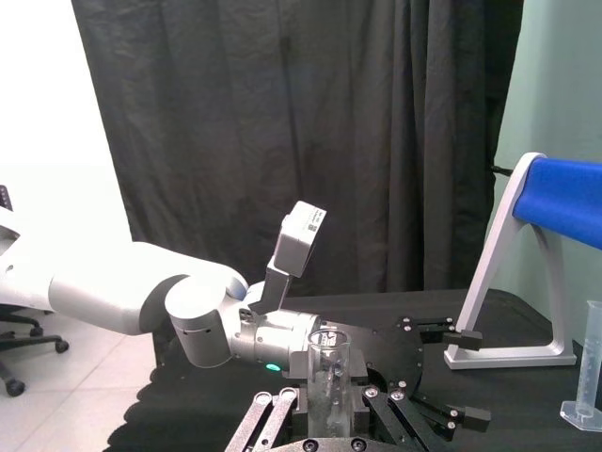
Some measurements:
(1) Any test tube in view?
Solution: Yep
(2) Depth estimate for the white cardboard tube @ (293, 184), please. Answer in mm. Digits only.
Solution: Not in frame
